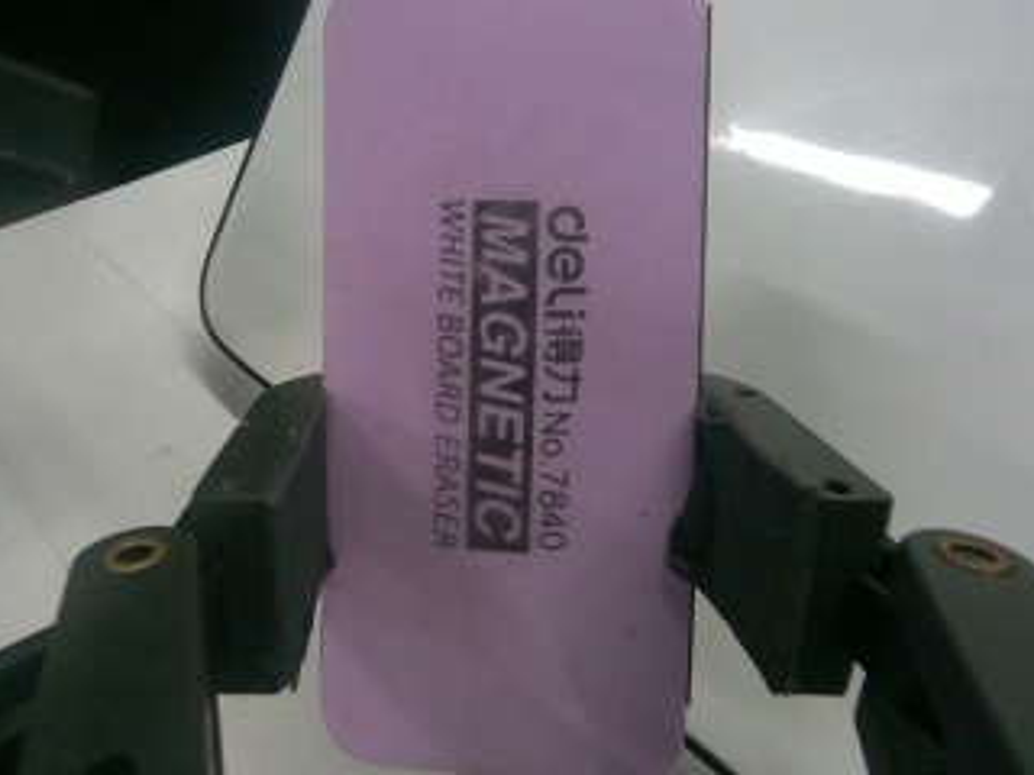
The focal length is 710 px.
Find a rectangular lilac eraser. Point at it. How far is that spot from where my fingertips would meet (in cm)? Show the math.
Where the fingertips would meet: at (497, 427), depth ≈ 11.2 cm
Rectangular lilac eraser: at (515, 104), depth ≈ 8.4 cm
Forward = object depth - fingertip depth = 8.4 - 11.2 = -2.8 cm
Right of the fingertips ≈ 0.0 cm
Down from the fingertips ≈ -4.0 cm
Distance = √(forward² + right² + down²) = √((-2.8)² + 0.0² + (-4.0)²) = 4.9 cm
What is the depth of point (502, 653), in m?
0.098
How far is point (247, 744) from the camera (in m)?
0.189
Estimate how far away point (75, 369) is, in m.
0.316
